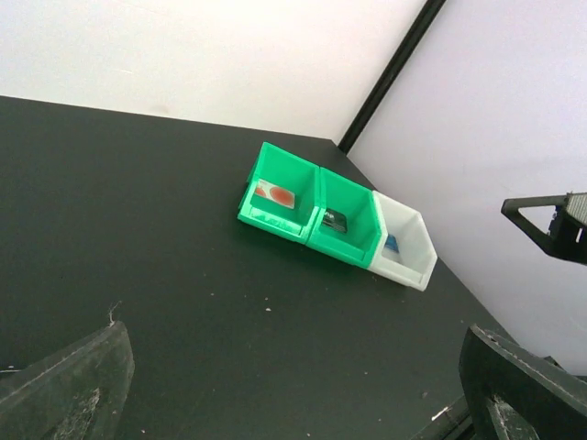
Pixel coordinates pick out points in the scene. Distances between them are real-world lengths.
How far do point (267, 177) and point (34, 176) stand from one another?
38.0 cm

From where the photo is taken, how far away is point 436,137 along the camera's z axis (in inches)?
35.07

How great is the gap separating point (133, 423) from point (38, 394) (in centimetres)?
32.5

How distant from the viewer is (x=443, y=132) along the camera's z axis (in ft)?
2.874

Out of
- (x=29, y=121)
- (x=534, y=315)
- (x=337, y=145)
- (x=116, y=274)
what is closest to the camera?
(x=116, y=274)

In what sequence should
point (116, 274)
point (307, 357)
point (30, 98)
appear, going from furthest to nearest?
point (30, 98)
point (307, 357)
point (116, 274)

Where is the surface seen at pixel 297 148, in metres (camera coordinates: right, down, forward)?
(0.008, -0.189, 0.917)

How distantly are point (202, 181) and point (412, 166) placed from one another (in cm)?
57.0

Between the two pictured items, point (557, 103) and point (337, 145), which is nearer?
point (557, 103)

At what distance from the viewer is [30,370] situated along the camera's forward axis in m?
0.067

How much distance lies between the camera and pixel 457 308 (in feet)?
2.326

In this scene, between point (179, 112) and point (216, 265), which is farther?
point (179, 112)

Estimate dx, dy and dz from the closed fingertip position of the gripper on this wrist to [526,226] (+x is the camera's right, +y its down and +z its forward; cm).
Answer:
(23.0, -2.9, 26.0)

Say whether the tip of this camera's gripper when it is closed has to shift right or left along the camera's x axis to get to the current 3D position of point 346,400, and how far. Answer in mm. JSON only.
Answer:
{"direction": "right", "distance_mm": 64}

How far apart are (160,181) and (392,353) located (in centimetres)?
45.3

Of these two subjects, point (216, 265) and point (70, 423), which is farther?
point (216, 265)

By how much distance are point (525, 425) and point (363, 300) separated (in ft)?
1.747

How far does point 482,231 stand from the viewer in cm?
81.9

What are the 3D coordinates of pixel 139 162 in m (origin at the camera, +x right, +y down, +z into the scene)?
(-0.257, -0.101, 0.596)

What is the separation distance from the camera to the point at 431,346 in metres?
0.592

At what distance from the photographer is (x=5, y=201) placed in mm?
433

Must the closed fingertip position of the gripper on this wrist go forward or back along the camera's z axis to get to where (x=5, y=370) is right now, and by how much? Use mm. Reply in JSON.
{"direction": "forward", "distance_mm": 218}

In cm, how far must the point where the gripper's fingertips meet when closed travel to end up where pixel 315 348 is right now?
41.2

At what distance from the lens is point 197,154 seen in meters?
0.687

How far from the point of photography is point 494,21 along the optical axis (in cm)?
77.2

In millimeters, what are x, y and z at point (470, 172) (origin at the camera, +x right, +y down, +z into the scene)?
(410, -118, 834)

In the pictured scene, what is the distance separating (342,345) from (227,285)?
0.597ft
